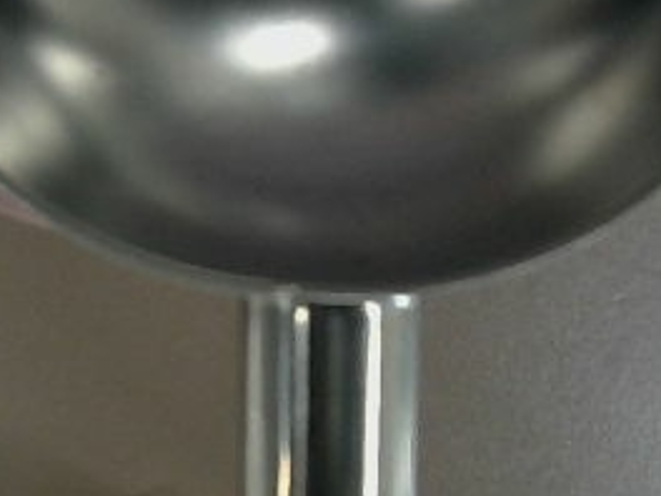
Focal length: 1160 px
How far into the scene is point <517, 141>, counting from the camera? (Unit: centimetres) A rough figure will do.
11 cm.

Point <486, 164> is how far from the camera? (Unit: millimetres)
113 mm.

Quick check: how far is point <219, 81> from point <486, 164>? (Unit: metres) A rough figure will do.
0.03 m.

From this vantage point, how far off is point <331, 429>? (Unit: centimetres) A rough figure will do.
10 cm.

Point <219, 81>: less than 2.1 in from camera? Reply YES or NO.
NO.

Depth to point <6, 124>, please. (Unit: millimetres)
108 mm.

